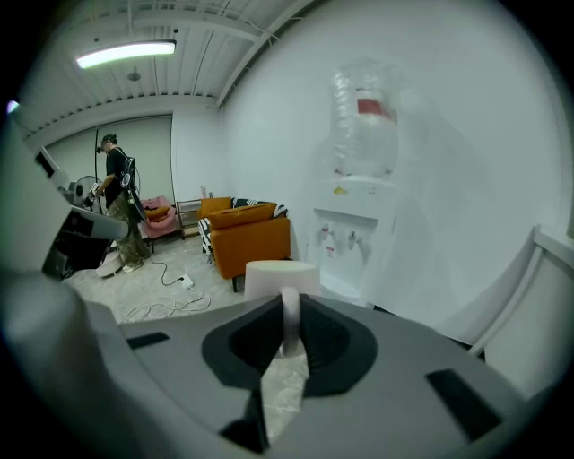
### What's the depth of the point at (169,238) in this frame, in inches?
86.3in.

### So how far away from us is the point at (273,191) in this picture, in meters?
1.373m.

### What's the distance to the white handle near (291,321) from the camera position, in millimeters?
101mm.

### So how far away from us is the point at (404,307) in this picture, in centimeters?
59.7cm.

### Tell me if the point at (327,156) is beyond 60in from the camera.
No.

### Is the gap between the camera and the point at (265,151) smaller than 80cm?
No.

